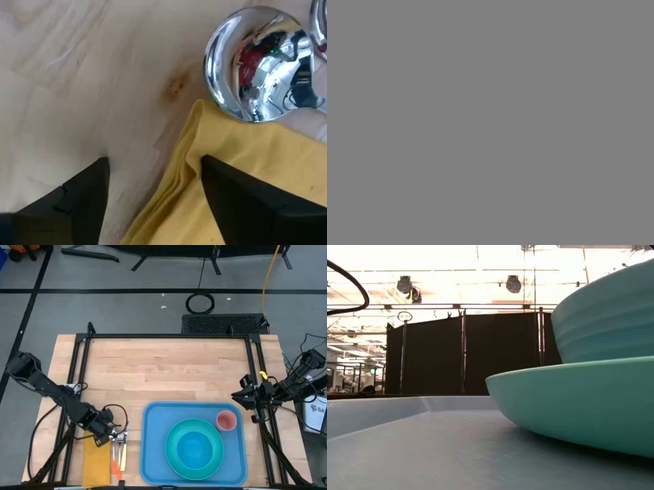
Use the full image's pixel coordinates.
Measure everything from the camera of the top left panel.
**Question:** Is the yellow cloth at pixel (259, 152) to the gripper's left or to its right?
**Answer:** Right.

